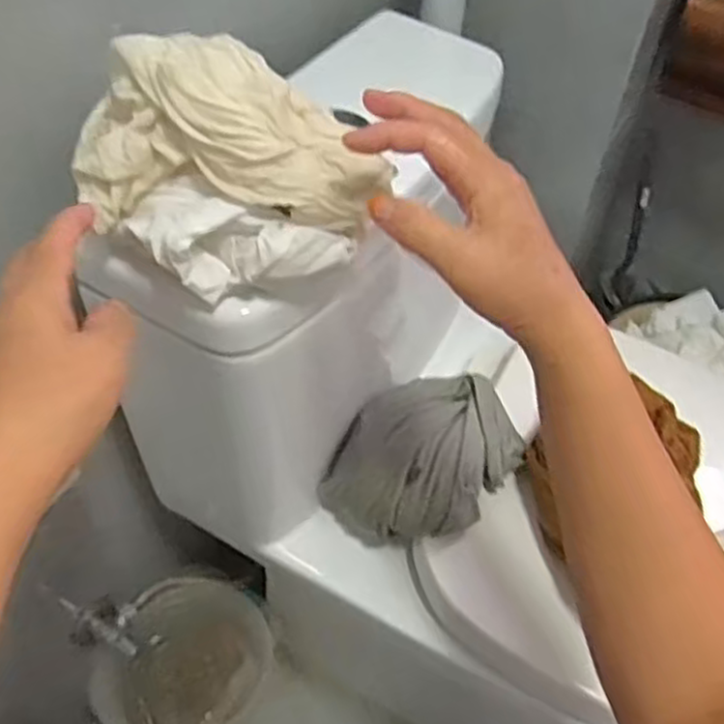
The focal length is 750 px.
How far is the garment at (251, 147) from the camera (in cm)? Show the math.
Endpoints: (71, 163), (393, 172)
Actual span ~ 17.7 cm
Span in pixels = sqrt((393 - 71)**2 + (172 - 163)**2) = 322 px
Distance = focal length * actual span / span in pixels = 750 * 17.7 / 322 = 41.2 cm
